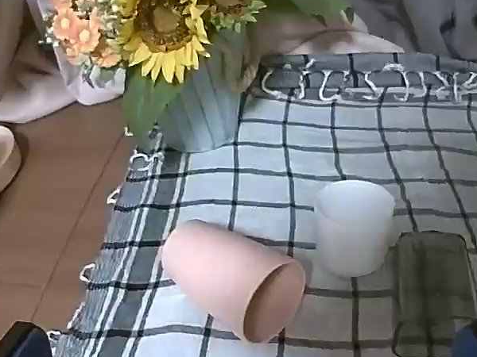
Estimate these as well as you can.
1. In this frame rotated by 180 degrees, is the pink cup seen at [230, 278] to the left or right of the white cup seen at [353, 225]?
right
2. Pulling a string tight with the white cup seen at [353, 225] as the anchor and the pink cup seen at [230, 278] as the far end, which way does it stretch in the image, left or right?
left
